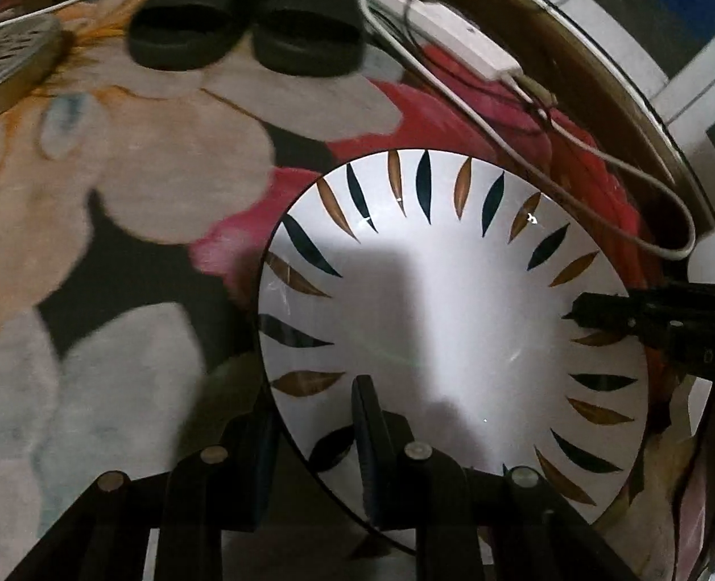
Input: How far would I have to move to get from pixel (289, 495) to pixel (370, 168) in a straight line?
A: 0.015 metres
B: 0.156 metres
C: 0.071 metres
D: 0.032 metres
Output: B
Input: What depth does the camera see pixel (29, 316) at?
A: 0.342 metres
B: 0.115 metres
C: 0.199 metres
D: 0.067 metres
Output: B
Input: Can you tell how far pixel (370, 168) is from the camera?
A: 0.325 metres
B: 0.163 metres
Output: B
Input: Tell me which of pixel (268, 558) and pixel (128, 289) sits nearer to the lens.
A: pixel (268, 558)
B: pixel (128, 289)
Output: A
